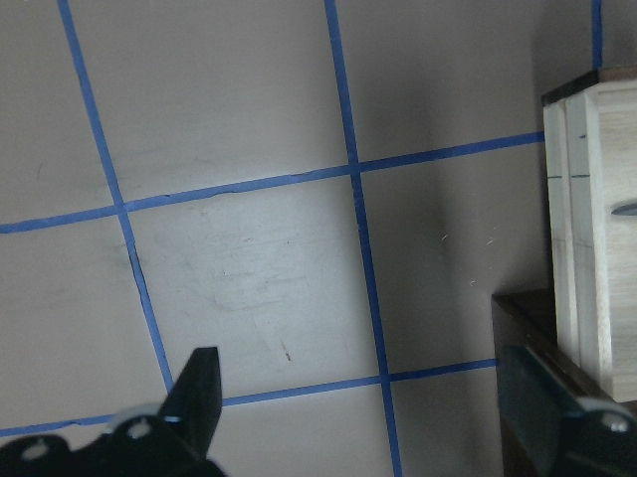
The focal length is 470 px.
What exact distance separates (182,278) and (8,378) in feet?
0.770

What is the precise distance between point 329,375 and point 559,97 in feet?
1.158

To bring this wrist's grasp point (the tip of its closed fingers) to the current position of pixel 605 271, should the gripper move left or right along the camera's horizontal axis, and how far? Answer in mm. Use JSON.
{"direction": "right", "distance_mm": 197}

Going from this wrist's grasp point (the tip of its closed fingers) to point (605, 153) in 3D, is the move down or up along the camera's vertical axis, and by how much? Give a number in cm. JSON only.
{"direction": "up", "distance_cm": 10.2}

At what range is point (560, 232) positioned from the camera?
380mm

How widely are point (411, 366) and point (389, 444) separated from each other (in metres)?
0.103

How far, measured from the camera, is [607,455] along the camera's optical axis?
0.083 metres

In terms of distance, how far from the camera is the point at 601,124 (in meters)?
0.348

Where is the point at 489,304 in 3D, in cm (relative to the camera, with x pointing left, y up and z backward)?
(-17.3, -7.2, -49.6)

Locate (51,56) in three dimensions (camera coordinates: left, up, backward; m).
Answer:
(0.256, 0.169, -0.431)

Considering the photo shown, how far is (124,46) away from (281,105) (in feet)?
0.502

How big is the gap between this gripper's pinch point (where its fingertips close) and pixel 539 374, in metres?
0.059

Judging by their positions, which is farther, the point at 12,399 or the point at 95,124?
the point at 12,399

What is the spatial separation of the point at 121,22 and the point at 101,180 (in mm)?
150

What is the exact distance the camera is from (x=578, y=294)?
0.373 m

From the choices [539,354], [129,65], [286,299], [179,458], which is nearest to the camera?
[179,458]

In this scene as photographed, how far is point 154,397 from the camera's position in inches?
20.59

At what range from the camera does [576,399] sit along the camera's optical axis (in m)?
0.110

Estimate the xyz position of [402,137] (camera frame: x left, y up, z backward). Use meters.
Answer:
(-0.074, 0.096, -0.452)

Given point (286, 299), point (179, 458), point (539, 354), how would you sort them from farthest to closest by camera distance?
1. point (286, 299)
2. point (539, 354)
3. point (179, 458)

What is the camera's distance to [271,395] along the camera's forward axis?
1.715 feet

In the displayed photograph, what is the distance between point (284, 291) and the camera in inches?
19.34

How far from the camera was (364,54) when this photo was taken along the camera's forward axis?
17.03 inches

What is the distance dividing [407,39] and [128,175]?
29.8 cm

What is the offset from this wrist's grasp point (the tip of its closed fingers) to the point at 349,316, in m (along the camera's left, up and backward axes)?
(-0.013, -0.047, -0.340)

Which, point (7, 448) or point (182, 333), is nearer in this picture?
point (7, 448)

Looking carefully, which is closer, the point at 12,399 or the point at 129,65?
the point at 129,65
